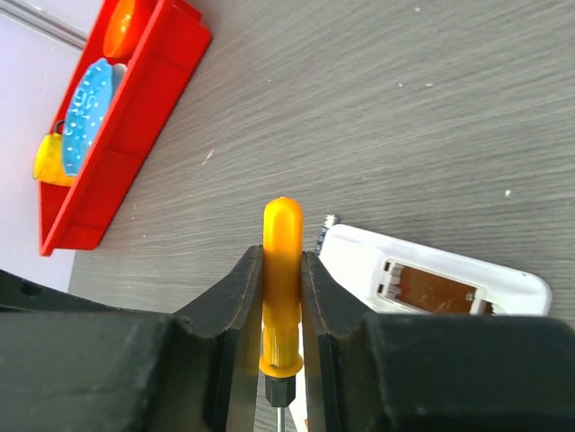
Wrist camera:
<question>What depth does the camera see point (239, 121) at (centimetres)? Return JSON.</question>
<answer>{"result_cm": 37.7}</answer>
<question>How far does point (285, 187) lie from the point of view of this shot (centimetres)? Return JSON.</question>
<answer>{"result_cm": 30.8}</answer>
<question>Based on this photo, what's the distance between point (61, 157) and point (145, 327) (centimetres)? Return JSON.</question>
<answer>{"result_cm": 69.5}</answer>
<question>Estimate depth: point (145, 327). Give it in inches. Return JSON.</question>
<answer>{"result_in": 1.3}</answer>
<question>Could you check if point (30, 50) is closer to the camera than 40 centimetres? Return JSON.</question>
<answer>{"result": false}</answer>
